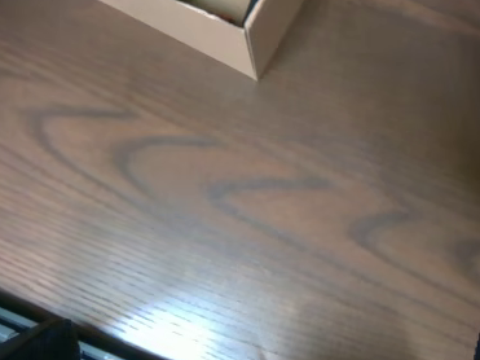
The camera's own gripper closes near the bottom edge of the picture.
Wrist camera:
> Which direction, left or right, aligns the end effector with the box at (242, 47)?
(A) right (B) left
(B)
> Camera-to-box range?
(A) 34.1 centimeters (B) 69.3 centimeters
(A)
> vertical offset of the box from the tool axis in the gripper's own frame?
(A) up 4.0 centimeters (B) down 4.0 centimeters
(A)
